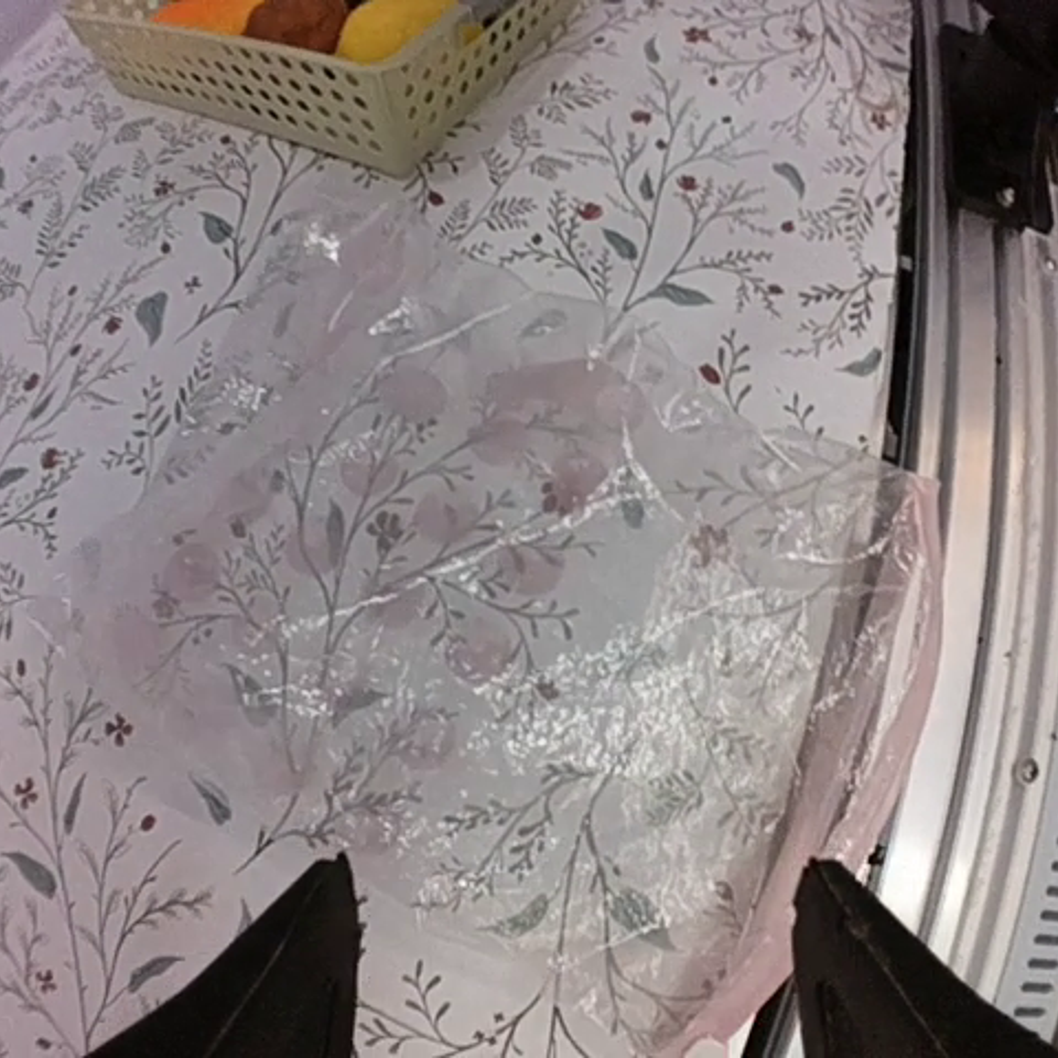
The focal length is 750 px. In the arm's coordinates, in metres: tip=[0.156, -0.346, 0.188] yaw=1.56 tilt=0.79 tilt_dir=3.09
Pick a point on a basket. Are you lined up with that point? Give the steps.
Basket: at (384, 115)
Spot straight below the gripper: (560, 824)
Error right in the image ≈ -0.085 m
Error up in the image ≈ 0.302 m
Image right, in the arm's axes = (cos(yaw), sin(yaw)) = (cos(1.56), sin(1.56)) = (0.011, 1.000)
Image up, in the arm's axes = (-sin(yaw), cos(yaw)) = (-1.000, 0.011)
Move = error right · image right + error up · image up = -0.085 · (0.011, 1.000) + 0.302 · (-1.000, 0.011) = (-0.303, -0.082) m
Goal = tip + move = (0.156, -0.346) + (-0.303, -0.082) = (-0.147, -0.428) m
Length of the move = √((-0.303)² + (-0.082)²) = 0.314 m
Lined up (within 0.02 m)? 0.314 ≥ 0.02, so no
